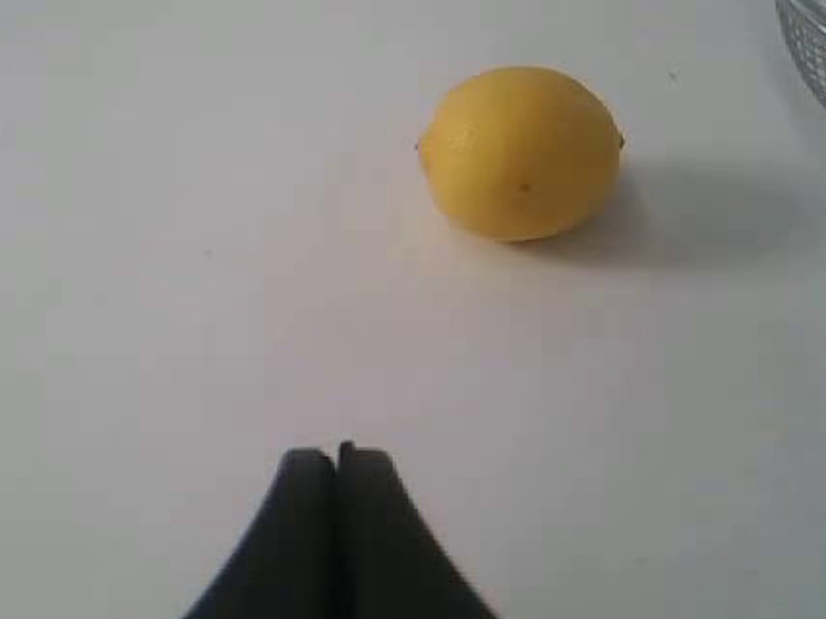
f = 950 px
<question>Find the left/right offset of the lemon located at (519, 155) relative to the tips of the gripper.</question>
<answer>The TCP must translate sideways to align with the lemon located at (519, 155), by 57 millimetres to the right.</answer>
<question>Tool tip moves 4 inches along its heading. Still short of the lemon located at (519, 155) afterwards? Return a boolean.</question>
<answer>true</answer>
